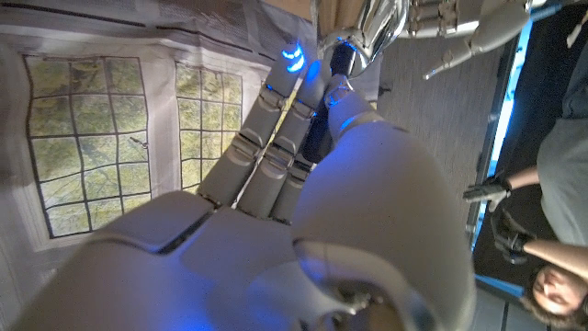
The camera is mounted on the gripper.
Please report the distance between the lens and the shiny bell at (377, 22). (in centimetres) Answer in JSON.
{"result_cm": 13.7}
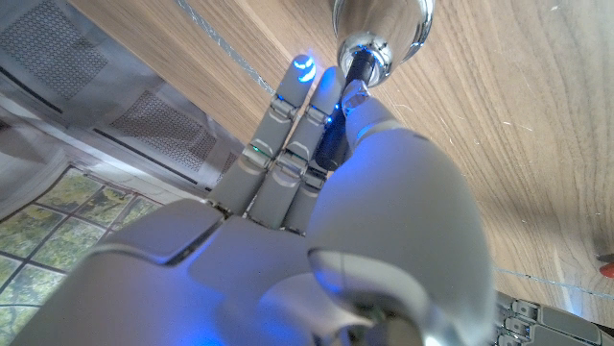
Please report the distance between the lens and the spot at pixel (511, 166). (in centimetres) Answer in JSON.
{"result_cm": 24.0}
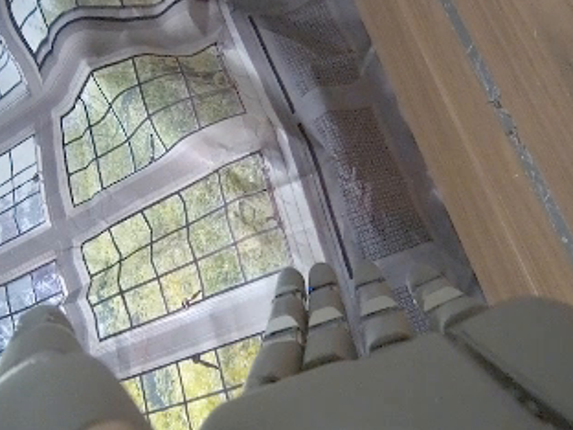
Please report the distance between the lens and the spot at pixel (564, 241). (in centimetres) Answer in JSON.
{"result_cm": 30.7}
